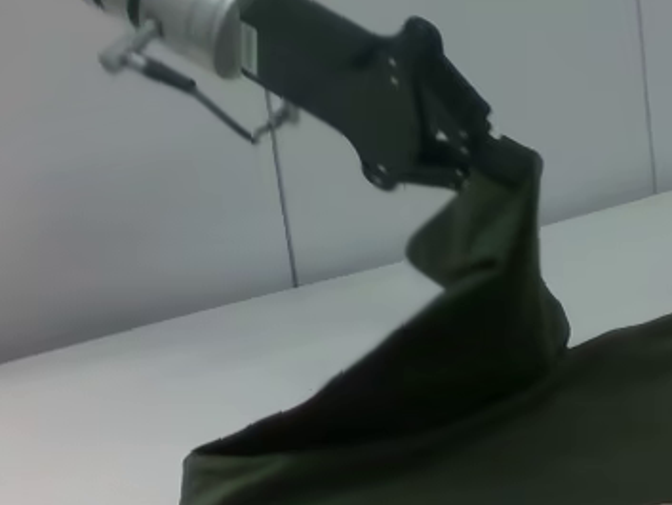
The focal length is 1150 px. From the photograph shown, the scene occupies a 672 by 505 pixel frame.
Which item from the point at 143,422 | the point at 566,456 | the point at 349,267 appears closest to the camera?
the point at 566,456

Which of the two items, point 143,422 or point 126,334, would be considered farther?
point 126,334

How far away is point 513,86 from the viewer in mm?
1030

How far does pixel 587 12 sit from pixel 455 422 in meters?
0.596

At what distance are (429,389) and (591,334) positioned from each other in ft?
0.595

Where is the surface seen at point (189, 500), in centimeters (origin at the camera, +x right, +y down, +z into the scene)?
(-6.6, 11.2, 53.9)

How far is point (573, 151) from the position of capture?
106.6 cm

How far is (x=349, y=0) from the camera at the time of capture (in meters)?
0.956

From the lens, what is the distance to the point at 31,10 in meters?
0.860

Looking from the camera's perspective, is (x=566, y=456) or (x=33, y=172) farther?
(x=33, y=172)

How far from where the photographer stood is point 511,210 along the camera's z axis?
21.47 inches

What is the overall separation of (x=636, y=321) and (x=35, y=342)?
44.8cm

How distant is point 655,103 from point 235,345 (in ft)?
1.700

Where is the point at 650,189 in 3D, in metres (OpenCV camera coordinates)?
(0.307, -0.061, 1.109)

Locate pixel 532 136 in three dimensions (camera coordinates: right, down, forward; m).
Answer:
(0.180, -0.106, 1.045)

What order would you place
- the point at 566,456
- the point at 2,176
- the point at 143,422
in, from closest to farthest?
the point at 566,456
the point at 143,422
the point at 2,176

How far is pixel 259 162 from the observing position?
94.4cm

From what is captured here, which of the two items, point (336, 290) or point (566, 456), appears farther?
point (336, 290)

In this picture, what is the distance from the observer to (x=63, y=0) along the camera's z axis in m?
0.868

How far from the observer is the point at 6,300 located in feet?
2.891

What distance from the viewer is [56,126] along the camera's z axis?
878 millimetres

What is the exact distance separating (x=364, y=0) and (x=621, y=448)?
1.759ft

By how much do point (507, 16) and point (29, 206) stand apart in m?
0.442
